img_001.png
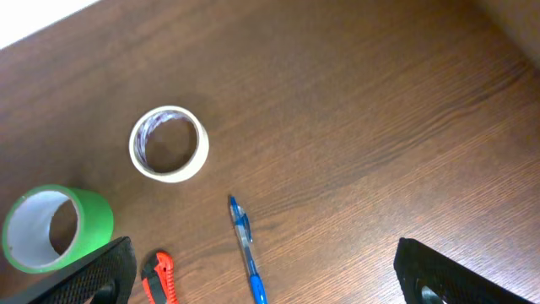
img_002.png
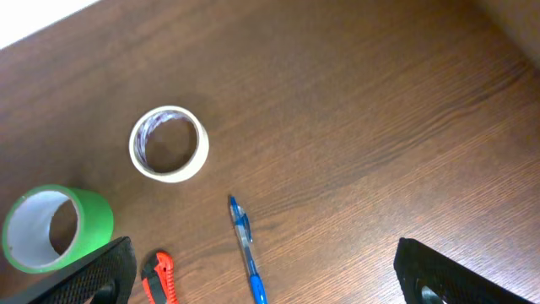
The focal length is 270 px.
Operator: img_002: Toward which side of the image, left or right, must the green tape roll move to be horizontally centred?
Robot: right
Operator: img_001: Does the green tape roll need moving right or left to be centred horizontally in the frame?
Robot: right
